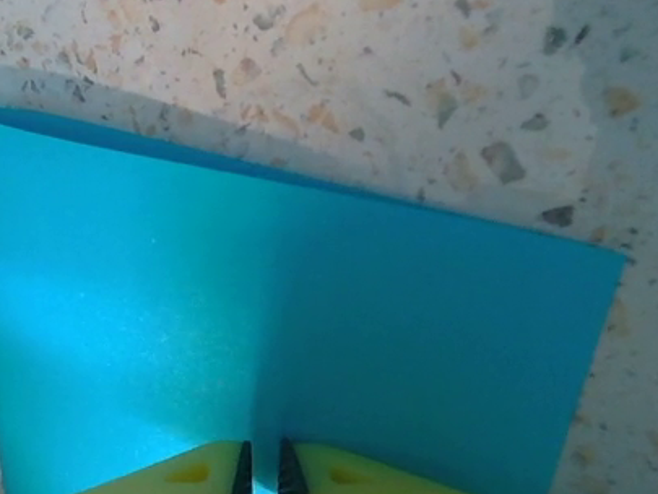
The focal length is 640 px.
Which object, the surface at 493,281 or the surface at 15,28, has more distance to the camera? the surface at 15,28
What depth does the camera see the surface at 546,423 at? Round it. 7 cm
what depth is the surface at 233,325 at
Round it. 9 cm
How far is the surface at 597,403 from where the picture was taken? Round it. 7 cm
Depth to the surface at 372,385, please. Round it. 8 cm
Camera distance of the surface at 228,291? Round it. 9 cm
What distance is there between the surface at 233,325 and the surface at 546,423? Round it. 4 cm
